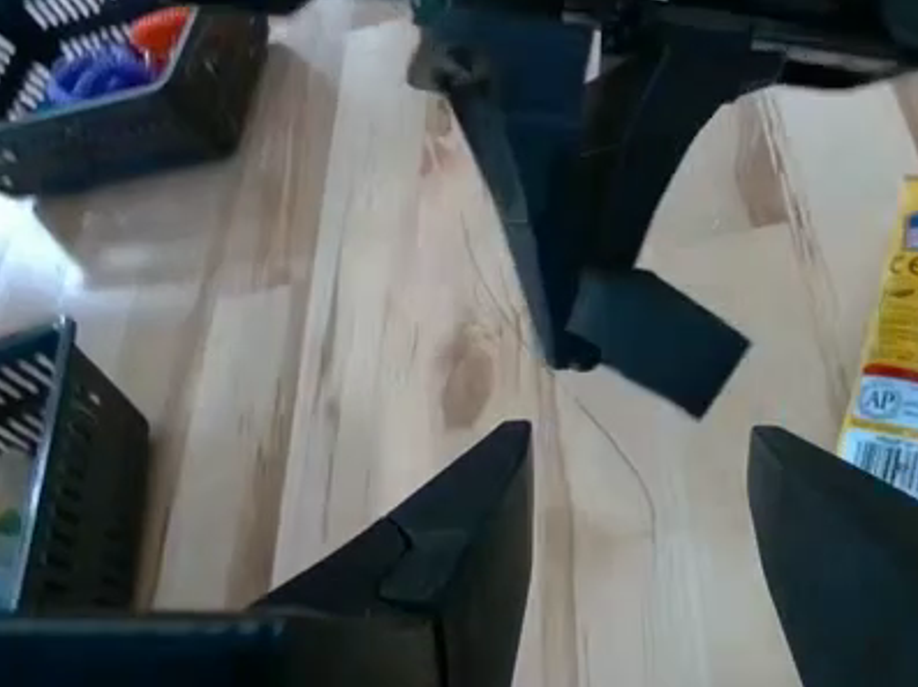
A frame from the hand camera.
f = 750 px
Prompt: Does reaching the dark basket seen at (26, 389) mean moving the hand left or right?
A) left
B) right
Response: A

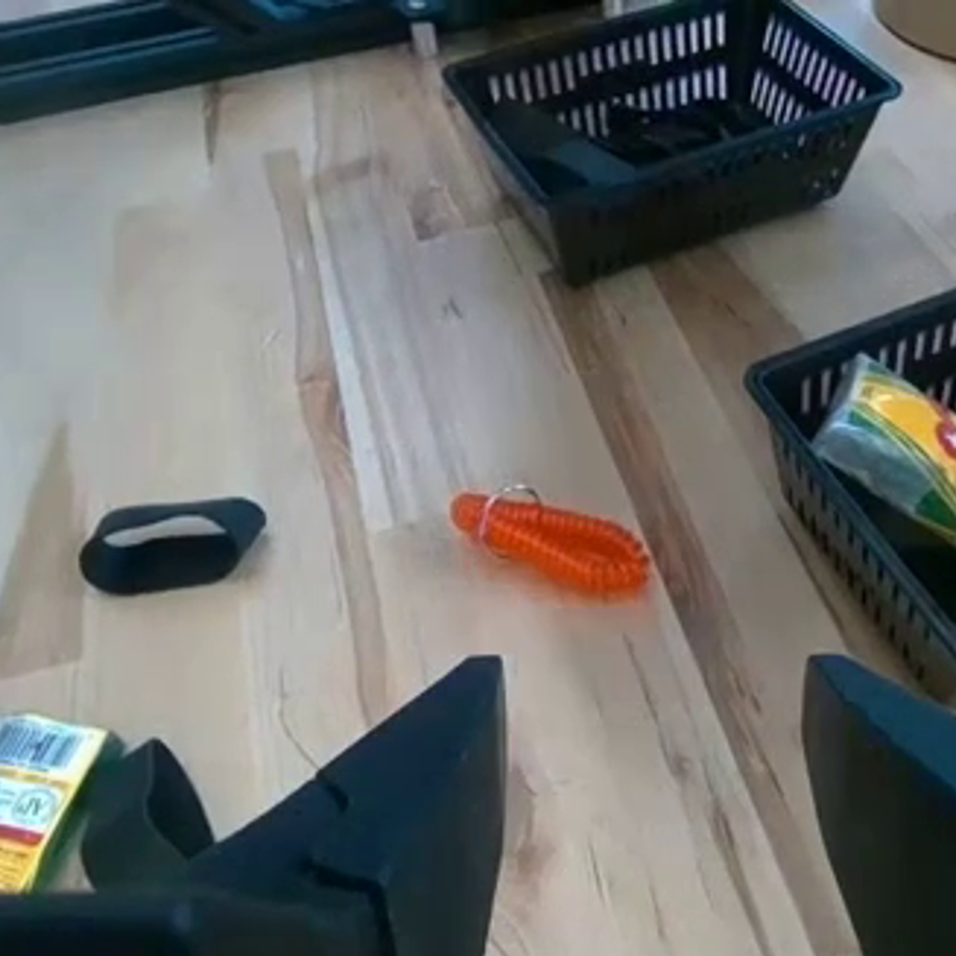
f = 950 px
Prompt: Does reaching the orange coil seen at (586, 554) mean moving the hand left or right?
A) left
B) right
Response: A

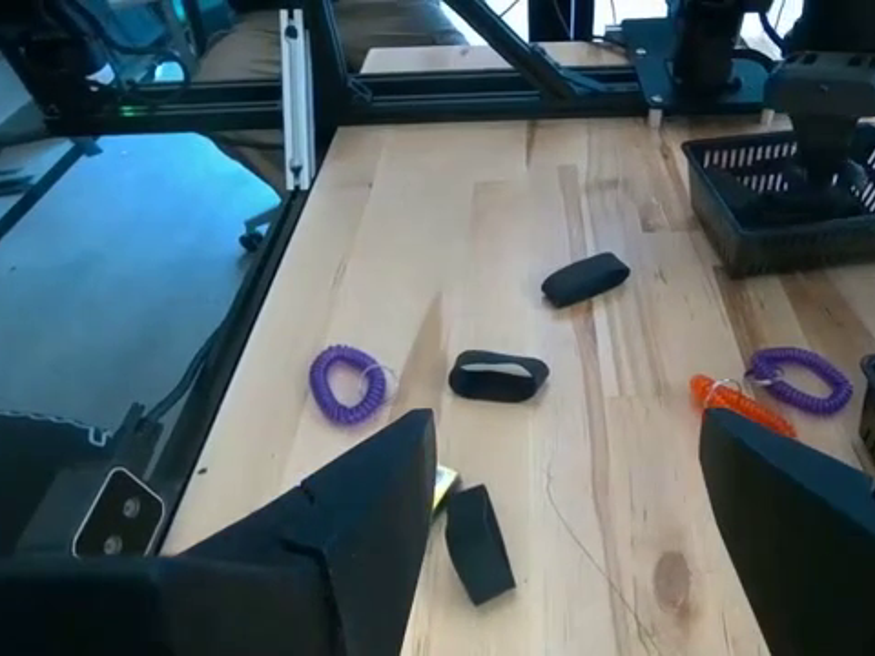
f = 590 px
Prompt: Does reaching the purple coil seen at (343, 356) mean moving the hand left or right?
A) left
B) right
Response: A

